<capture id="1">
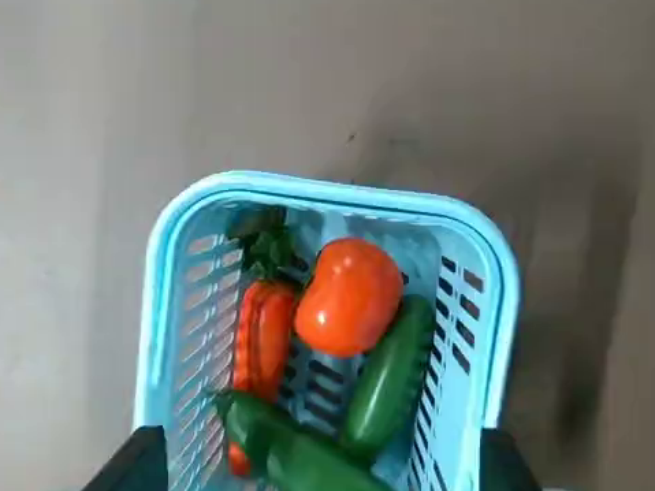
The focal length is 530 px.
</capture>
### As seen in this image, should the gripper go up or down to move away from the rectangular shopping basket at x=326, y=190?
Down

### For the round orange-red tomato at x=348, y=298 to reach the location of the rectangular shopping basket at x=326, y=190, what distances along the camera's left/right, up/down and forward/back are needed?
Left: 1.0 centimetres; up: 6.4 centimetres; back: 8.4 centimetres

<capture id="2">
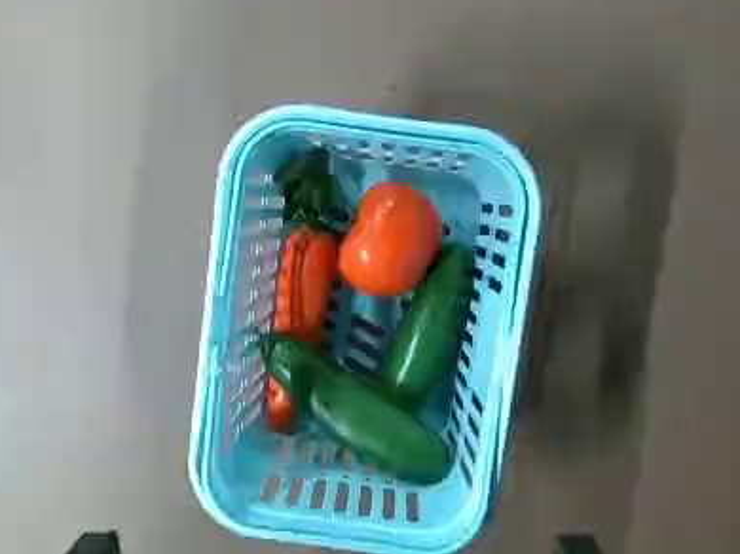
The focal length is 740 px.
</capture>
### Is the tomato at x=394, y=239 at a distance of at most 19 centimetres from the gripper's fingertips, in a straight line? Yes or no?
No

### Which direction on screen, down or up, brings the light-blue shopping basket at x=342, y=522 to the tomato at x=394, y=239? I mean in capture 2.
Up

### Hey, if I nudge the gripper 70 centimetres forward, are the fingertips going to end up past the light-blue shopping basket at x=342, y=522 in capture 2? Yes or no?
Yes

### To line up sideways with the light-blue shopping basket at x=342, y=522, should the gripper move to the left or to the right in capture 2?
Left

